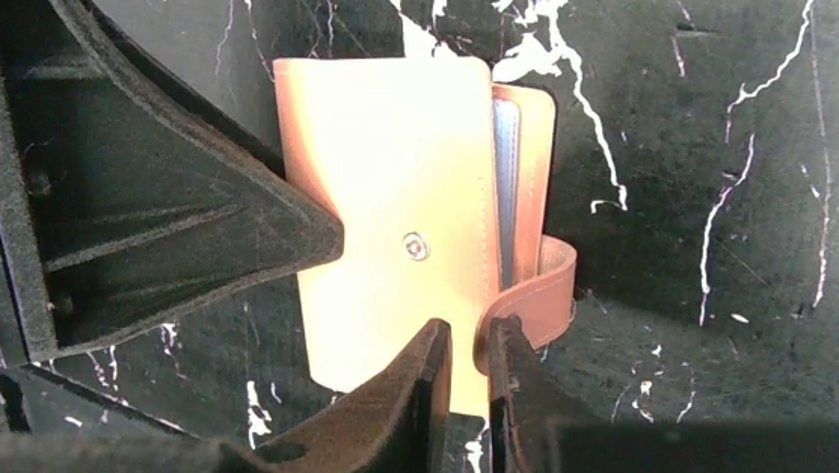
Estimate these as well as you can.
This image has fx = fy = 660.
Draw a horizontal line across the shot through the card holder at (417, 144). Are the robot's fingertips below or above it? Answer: Below.
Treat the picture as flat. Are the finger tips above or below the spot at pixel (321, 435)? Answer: Above.
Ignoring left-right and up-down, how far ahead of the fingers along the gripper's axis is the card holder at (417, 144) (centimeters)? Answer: Approximately 5 centimeters.
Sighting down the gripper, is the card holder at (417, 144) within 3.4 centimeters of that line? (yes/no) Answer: Yes
